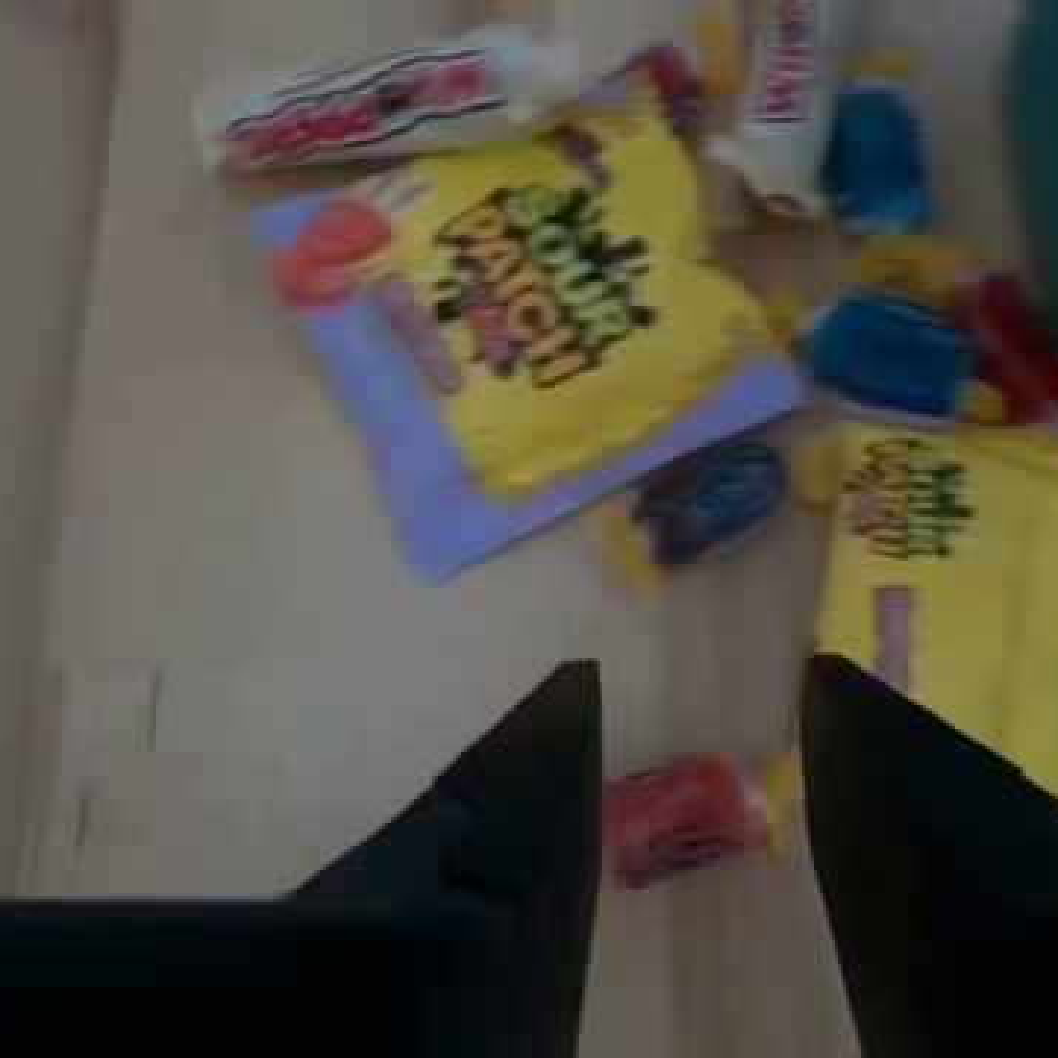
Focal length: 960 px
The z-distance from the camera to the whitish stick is 17.6 centimeters.
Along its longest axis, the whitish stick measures 7.6 centimeters.
